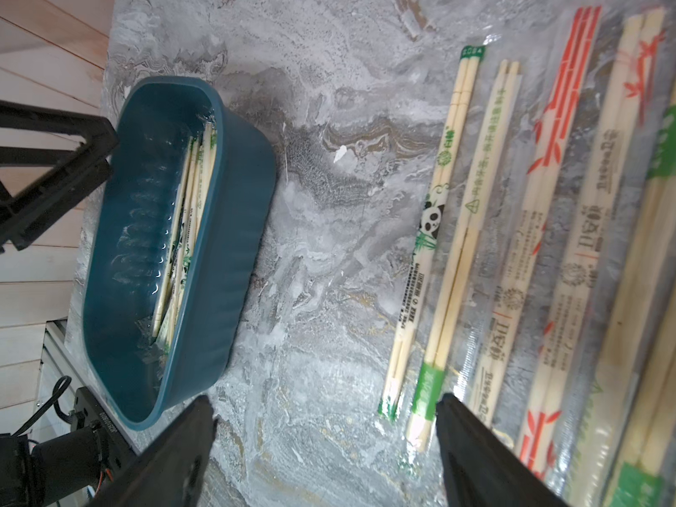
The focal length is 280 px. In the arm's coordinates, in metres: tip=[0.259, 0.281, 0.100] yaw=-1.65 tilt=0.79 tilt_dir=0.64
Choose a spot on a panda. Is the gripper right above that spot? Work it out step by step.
Panda: at (432, 213)
Going straight down, the gripper lands at: (410, 357)
Error right in the picture ~ 0.015 m
Error up in the picture ~ 0.075 m
Picture right, in the arm's axes = (cos(yaw), sin(yaw)) = (cos(-1.65), sin(-1.65)) = (-0.079, -0.997)
Picture up, in the arm's axes = (-sin(yaw), cos(yaw)) = (0.997, -0.079)
Move = error right * picture right + error up * picture up = 0.015 * (-0.079, -0.997) + 0.075 * (0.997, -0.079) = (0.074, -0.021) m
New position = tip + move = (0.259, 0.281) + (0.074, -0.021) = (0.333, 0.260) m
Distance to move = sqrt(0.074**2 + (-0.021)**2) = 0.077 m
Lined up (within 0.02 m)? 0.077 >= 0.02, so no
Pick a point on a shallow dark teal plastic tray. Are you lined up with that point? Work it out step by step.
Shallow dark teal plastic tray: at (167, 104)
Going straight down, the gripper lands at: (410, 357)
Error right in the picture ~ -0.200 m
Error up in the picture ~ 0.186 m
Picture right, in the arm's axes = (cos(yaw), sin(yaw)) = (cos(-1.65), sin(-1.65)) = (-0.079, -0.997)
Picture up, in the arm's axes = (-sin(yaw), cos(yaw)) = (0.997, -0.079)
Move = error right * picture right + error up * picture up = -0.200 * (-0.079, -0.997) + 0.186 * (0.997, -0.079) = (0.201, 0.185) m
New position = tip + move = (0.259, 0.281) + (0.201, 0.185) = (0.460, 0.466) m
Distance to move = sqrt(0.201**2 + 0.185**2) = 0.273 m
Lined up (within 0.02 m)? 0.273 >= 0.02, so no
